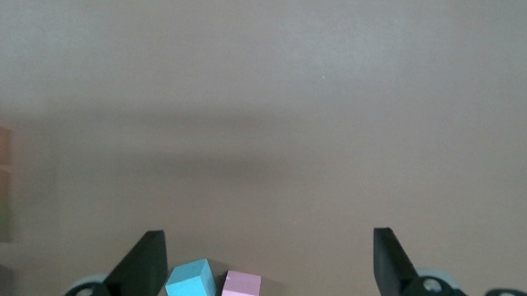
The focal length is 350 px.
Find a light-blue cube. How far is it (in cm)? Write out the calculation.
Position in the image: (191, 290)
Edge pixels: (167, 295), (214, 282)
Apparent size = √((214 - 167)² + (295 - 282)²) = 49 px
Actual size ≈ 7.6 cm
Depth = focal length · actual size / apparent size = 350 · 7.6 / 49 = 54.3 cm
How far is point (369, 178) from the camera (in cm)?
61.1
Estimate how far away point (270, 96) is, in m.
0.594
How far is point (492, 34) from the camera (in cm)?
59.4
